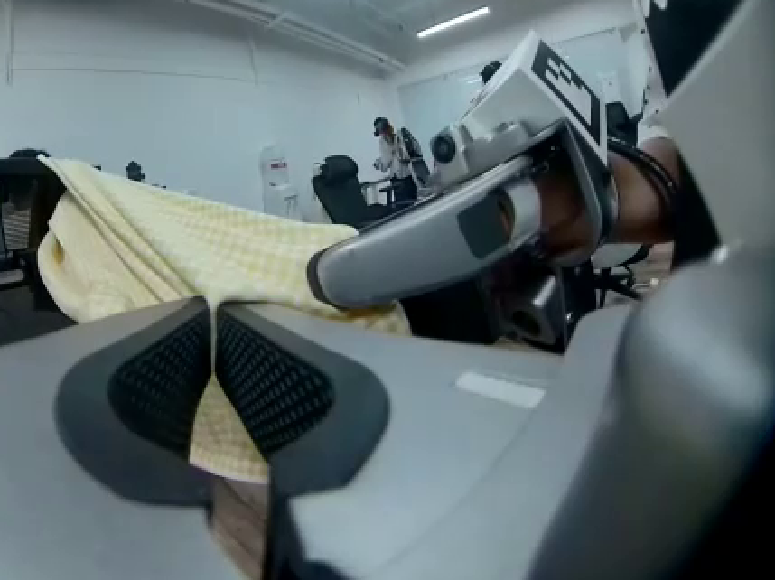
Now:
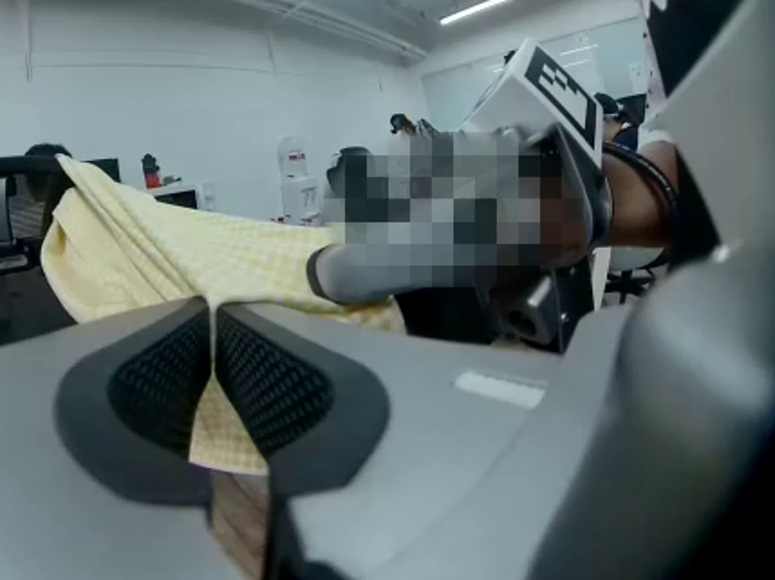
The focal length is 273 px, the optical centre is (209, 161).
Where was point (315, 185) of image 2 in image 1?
[296, 193]
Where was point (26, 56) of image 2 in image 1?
[6, 59]
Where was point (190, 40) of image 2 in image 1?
[174, 48]
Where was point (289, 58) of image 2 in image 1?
[271, 68]
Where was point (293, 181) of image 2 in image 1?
[275, 189]
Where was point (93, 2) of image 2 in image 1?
[77, 6]
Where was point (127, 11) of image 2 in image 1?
[111, 16]
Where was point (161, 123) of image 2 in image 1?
[144, 130]
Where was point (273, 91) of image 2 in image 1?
[255, 100]
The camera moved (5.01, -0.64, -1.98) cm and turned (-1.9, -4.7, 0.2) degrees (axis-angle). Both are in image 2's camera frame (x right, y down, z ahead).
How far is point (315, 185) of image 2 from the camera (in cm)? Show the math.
Same point in image 1: (296, 193)
Lens distortion: small
Corrected for the turn = (296, 193) rotated by (1.9, 4.7, -0.2) degrees = (321, 184)
Parallax in x = 321 - 315 = 6 px, too small to triangulate
Estimated depth ≈ 289.6 cm
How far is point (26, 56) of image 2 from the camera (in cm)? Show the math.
Same point in image 1: (6, 59)
Lens distortion: too large to triangulate
Estimated depth ≈ 201.1 cm
